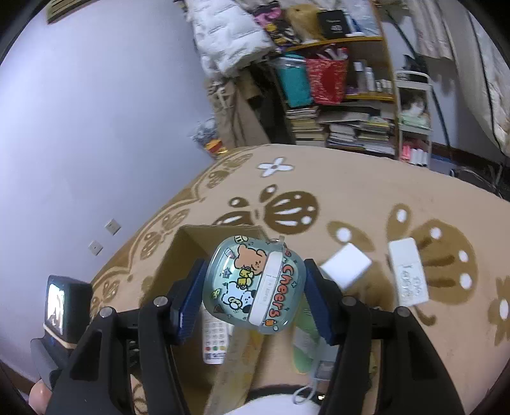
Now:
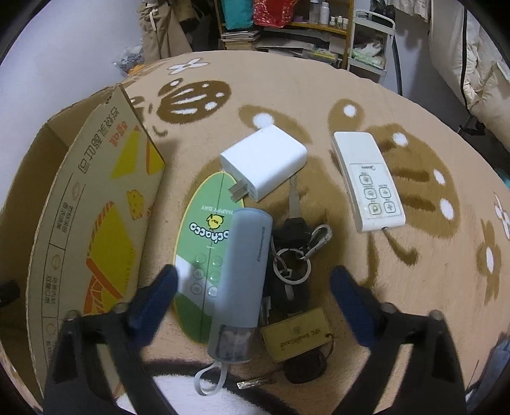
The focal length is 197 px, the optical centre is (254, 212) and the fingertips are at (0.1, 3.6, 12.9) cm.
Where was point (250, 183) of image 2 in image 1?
[339, 287]
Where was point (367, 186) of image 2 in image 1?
[405, 280]
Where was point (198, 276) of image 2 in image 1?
[306, 337]
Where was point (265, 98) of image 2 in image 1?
[343, 211]
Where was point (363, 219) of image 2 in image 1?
[400, 301]
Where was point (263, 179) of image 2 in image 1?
[347, 284]
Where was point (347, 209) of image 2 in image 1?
[392, 295]
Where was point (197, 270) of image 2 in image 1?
[306, 334]
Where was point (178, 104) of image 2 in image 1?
[280, 214]
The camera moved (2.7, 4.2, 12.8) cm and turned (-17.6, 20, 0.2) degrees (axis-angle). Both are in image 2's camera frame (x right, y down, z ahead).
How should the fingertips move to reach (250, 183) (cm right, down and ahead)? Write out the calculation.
In image 1: (339, 287)
Lens distortion: too large to triangulate
Depth by eye ≈ 15.0 cm
Right of the camera = (x − centre x) × depth / focal length = (250 − 254) × 15.0 / 197 = -0.3 cm
Down from the camera = (y − centre y) × depth / focal length = (183 − 212) × 15.0 / 197 = -2.2 cm
Offset = (right, down, depth) − fingertips = (-0.3, -2.2, 15.0) − (0.1, 3.6, 12.9) = (-0.4, -5.8, 2.1) cm
Between the fingers? no
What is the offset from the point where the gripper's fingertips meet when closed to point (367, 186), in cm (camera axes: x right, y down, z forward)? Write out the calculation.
In image 1: (405, 280)
Lens distortion: too large to triangulate
Depth by eye ≈ 15.1 cm
Right of the camera ≈ 9.9 cm
Down from the camera ≈ -2.3 cm
Offset = (right, down, depth) − fingertips = (9.9, -2.3, 15.1) − (0.1, 3.6, 12.9) = (9.8, -5.9, 2.2) cm
Between the fingers? no
